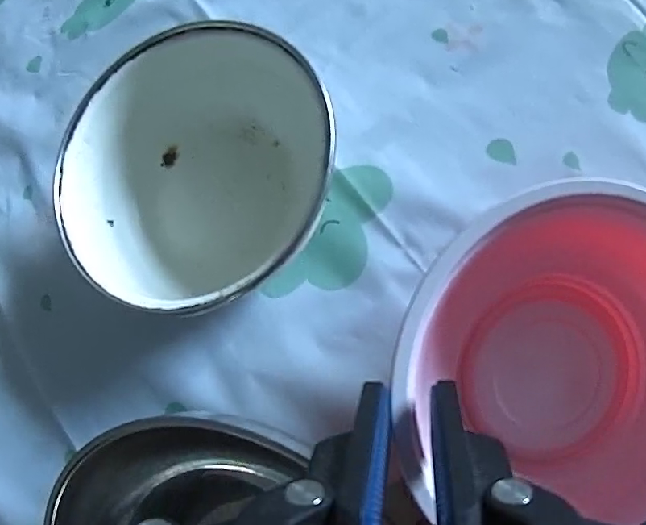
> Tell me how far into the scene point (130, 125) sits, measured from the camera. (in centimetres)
19.3
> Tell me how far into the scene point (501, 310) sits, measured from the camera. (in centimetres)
16.0
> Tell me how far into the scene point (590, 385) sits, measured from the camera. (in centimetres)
15.4
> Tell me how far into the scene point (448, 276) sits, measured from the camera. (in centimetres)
12.3
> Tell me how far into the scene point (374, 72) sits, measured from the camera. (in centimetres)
20.7
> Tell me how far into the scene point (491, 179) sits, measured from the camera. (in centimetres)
19.1
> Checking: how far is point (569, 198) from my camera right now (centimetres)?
12.6
